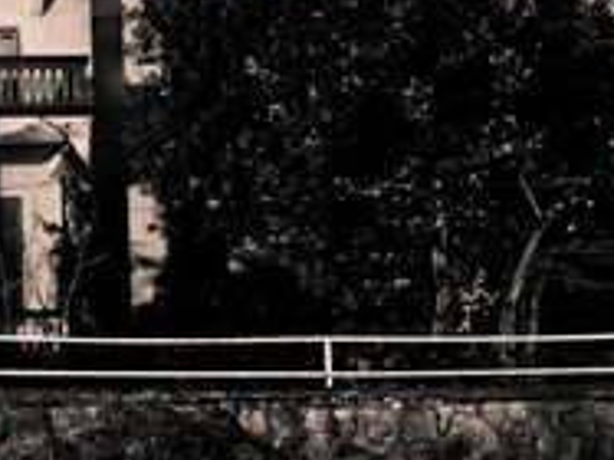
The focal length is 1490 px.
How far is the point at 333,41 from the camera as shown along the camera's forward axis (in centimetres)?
1833

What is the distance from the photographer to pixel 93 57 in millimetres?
25212

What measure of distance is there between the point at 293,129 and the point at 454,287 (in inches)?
106

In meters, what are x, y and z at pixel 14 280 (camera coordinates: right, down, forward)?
(-4.65, 0.81, 23.77)

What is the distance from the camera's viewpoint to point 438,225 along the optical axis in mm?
17272

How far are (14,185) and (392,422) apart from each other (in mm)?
12891

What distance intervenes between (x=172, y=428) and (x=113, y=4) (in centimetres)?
1379

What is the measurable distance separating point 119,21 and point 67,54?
3.84 feet

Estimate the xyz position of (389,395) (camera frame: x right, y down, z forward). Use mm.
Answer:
(742, 1498, 13510)

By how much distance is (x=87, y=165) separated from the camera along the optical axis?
75.7 feet

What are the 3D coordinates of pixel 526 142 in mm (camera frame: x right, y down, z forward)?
(2545, -1009, 17215)

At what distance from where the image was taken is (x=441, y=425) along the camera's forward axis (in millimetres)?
13456

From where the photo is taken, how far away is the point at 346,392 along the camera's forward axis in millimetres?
13543

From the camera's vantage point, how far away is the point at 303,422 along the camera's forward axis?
13410 mm

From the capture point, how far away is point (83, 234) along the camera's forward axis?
21749 millimetres

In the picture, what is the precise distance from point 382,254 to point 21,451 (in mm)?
5929

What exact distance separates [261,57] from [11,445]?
300 inches

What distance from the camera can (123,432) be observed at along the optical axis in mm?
13111
